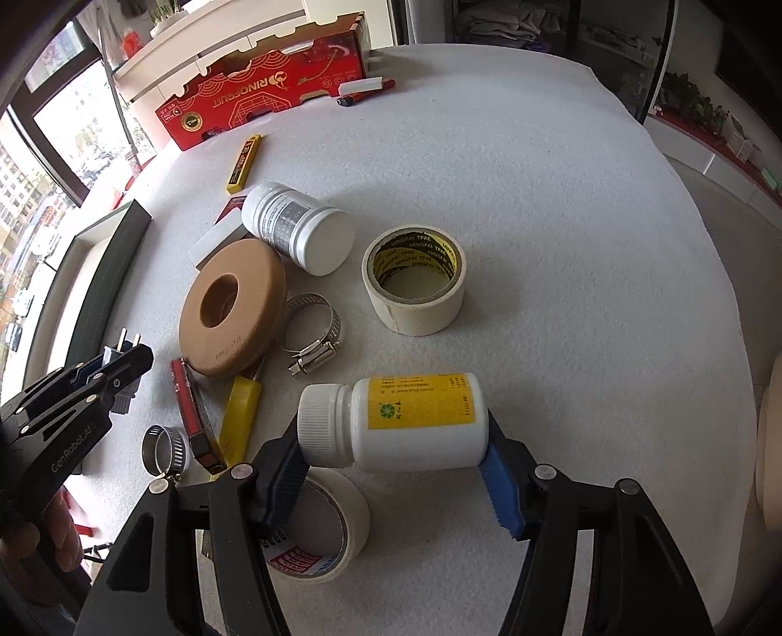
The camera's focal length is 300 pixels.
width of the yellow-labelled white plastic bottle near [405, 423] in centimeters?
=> approximately 3.1 cm
